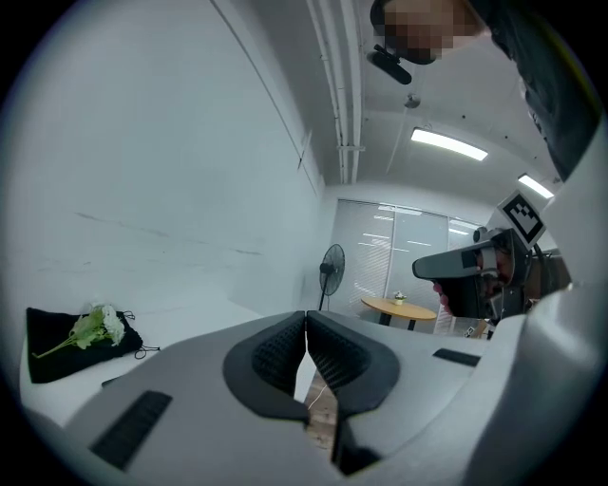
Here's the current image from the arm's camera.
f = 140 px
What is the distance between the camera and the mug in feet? This image doesn't seem to have a mug in it.
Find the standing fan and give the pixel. column 329, row 267
